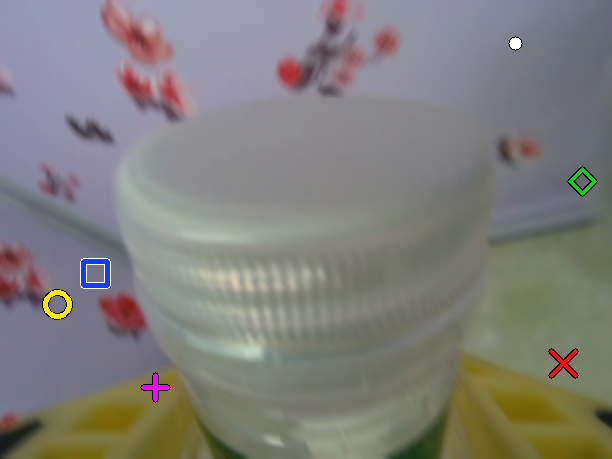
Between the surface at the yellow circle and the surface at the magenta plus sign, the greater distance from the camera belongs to the surface at the yellow circle.
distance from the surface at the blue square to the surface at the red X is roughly 816 millimetres
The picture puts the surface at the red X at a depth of 339 millimetres.
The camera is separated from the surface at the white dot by 291 millimetres.
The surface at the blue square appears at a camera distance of 780 millimetres.
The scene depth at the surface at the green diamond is 390 millimetres.
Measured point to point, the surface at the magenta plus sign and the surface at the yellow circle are 803 millimetres apart.
